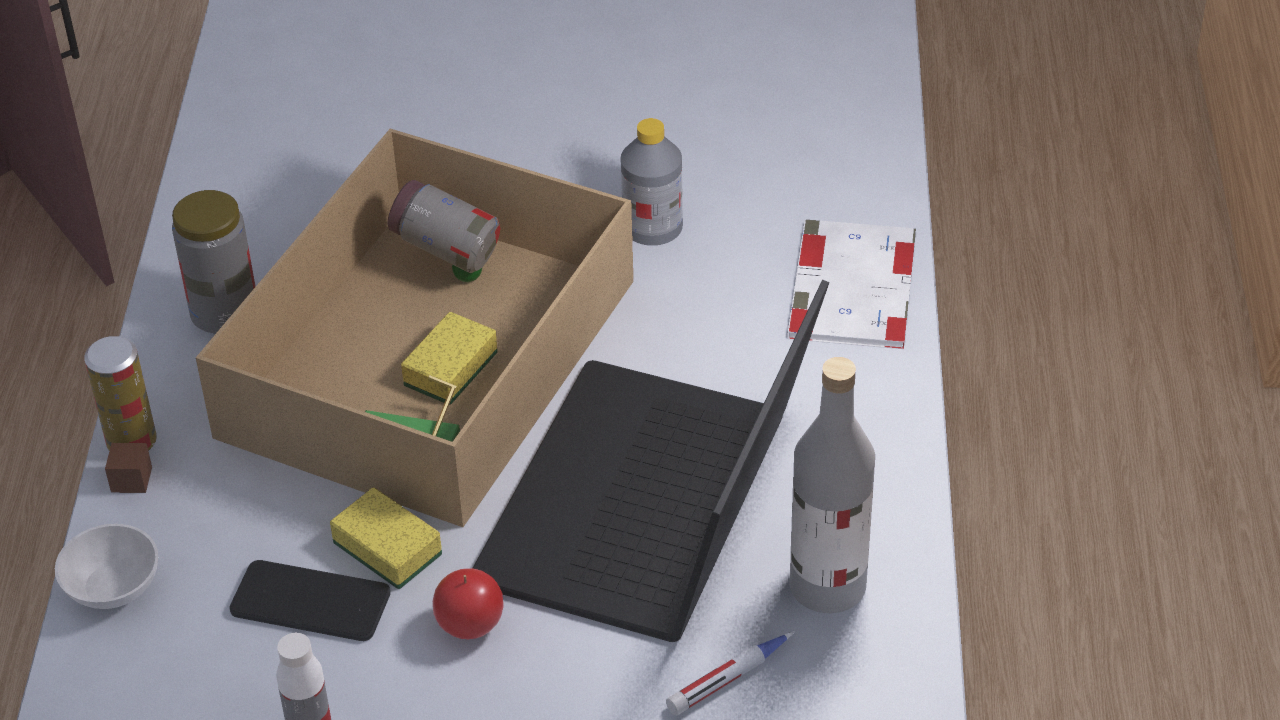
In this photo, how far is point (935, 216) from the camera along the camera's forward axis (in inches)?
149.65

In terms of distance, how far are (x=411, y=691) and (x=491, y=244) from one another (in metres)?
0.571

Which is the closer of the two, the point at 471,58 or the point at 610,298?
the point at 610,298

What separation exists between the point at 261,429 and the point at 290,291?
0.591 feet

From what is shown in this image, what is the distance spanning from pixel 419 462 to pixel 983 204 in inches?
63.38

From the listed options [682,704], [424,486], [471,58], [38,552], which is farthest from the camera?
[38,552]

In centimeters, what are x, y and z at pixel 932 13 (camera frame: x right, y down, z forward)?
(49.8, -59.0, 416.8)

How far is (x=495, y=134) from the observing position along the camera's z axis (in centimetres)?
292.1

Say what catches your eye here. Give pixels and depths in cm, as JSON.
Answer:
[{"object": "block", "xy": [128, 467], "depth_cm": 250.0}, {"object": "marker", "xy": [723, 675], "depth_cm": 232.0}]

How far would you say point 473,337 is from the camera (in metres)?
2.623

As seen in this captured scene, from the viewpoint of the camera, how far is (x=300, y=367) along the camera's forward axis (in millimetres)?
2644

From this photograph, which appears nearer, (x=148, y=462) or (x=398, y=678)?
(x=398, y=678)

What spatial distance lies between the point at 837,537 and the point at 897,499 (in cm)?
20.0

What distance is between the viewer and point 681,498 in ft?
8.158

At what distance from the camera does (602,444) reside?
8.340 feet

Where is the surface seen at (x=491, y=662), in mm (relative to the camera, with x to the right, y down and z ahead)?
(-143, 291, 2358)

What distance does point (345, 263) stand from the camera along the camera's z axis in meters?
2.732

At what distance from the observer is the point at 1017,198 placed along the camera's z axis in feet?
12.556
